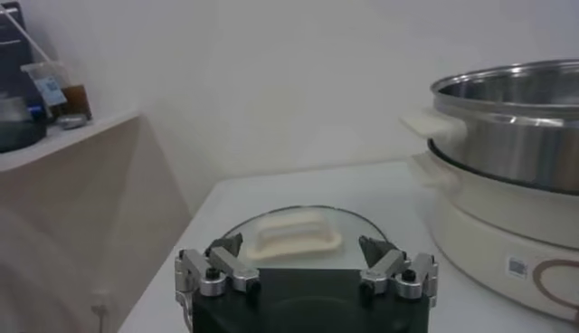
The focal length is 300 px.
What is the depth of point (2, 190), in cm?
82.5
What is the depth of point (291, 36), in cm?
62.6
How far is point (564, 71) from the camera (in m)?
0.405
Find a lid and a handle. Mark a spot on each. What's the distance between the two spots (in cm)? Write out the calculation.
Lid: at (298, 236), depth: about 42.2 cm
Handle: at (432, 125), depth: about 31.7 cm
Gap in the image plane: about 20.0 cm
Depth gap = 42.2 - 31.7 = 10.5 cm
Distance = sqrt(gap in the image plane^2 + depth gap^2) = sqrt(20.0^2 + 10.5^2) = 22.6 cm
